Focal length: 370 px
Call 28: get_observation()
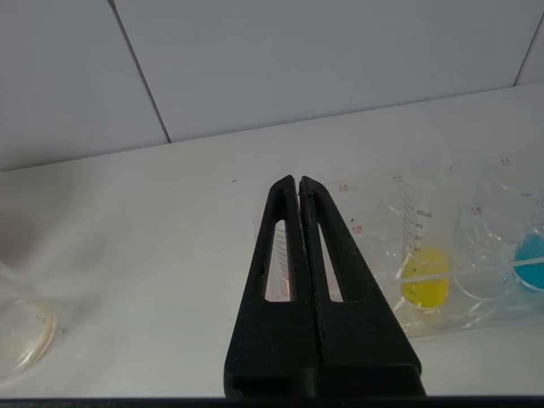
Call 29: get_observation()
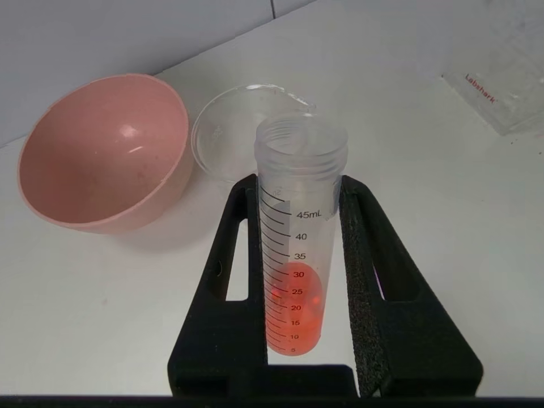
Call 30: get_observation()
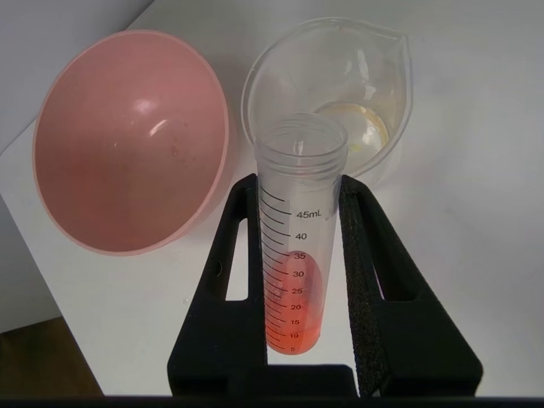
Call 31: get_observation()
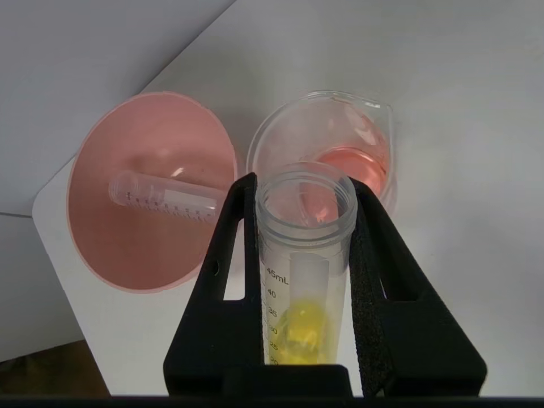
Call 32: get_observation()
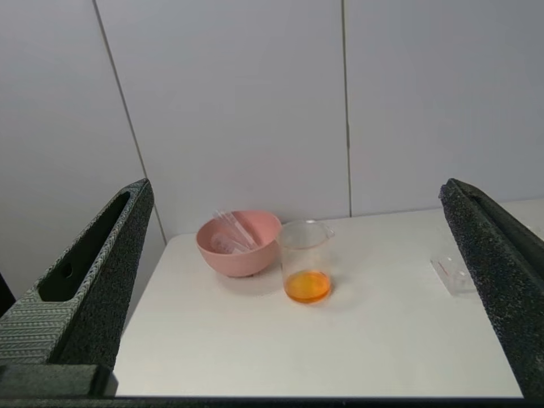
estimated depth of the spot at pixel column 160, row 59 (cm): 62.2
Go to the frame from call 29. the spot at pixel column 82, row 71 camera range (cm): 39.0
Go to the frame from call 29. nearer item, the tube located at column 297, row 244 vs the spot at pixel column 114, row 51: tube located at column 297, row 244
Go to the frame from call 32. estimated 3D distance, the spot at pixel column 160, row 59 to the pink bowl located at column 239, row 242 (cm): 35.1
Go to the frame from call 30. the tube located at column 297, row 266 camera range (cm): 12.9
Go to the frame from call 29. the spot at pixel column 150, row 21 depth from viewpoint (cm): 37.9
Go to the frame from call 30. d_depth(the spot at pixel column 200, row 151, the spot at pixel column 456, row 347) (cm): 22.9
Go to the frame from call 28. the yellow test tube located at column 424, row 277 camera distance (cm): 21.0
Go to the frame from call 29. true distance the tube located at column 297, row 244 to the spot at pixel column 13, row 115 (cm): 41.0
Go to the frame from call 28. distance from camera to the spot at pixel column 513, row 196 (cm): 31.9
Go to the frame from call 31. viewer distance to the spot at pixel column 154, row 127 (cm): 30.9
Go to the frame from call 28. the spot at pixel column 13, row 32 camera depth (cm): 32.1
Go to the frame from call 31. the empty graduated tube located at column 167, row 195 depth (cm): 29.5
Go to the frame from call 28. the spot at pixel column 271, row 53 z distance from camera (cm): 36.4
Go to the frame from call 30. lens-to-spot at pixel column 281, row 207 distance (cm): 11.9
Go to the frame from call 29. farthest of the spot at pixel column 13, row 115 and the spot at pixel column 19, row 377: spot at pixel column 13, row 115
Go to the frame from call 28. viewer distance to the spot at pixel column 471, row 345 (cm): 24.4
